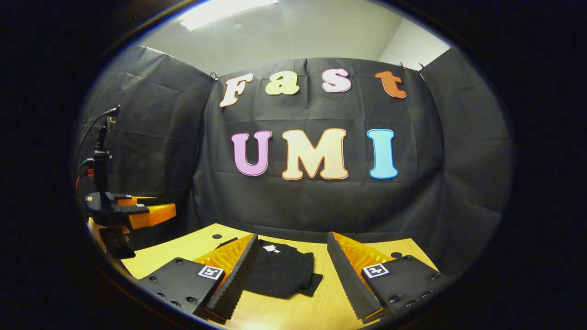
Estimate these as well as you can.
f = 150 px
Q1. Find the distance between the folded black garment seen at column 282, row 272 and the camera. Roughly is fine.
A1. I'd estimate 378mm.

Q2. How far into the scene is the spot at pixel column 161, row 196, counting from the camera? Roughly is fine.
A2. Roughly 701mm.

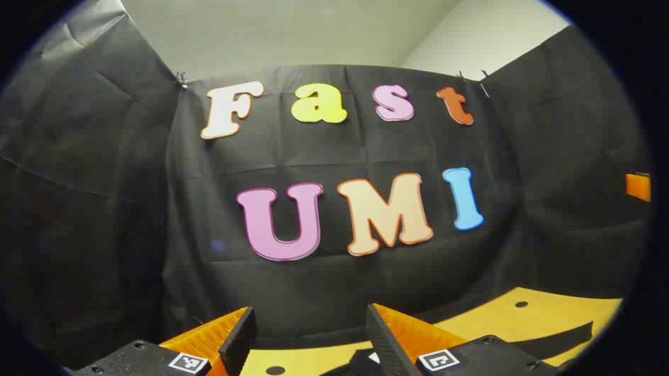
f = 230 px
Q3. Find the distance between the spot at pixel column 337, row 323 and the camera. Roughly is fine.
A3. I'd estimate 639mm.

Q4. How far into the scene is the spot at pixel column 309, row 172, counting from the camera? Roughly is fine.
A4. Roughly 774mm.

